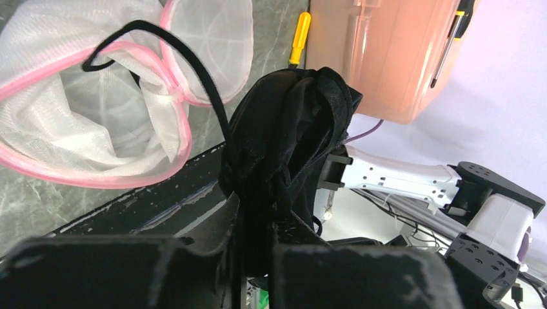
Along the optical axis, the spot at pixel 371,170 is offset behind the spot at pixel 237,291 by 361 millimeters.
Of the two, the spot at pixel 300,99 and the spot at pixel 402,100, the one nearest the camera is the spot at pixel 300,99.
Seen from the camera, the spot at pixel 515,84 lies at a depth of 497 millimeters.
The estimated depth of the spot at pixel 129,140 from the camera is 321 millimeters.
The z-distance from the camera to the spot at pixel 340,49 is 437 millimeters.
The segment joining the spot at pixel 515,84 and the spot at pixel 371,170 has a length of 319 millimeters.
